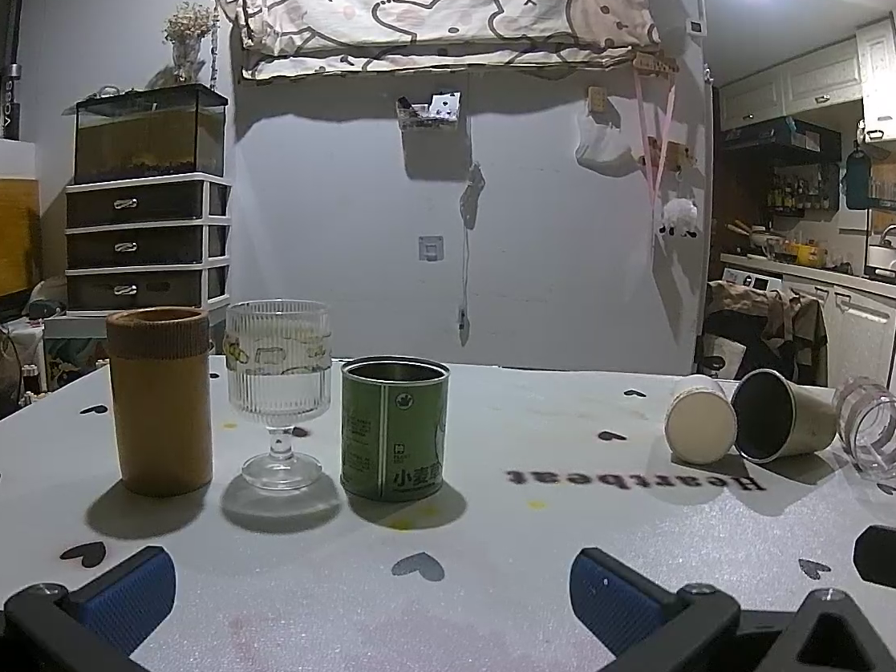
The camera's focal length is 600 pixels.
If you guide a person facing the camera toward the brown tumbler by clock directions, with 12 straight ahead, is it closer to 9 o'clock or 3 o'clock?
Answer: 3 o'clock.
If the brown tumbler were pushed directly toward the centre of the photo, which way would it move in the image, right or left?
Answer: Right.
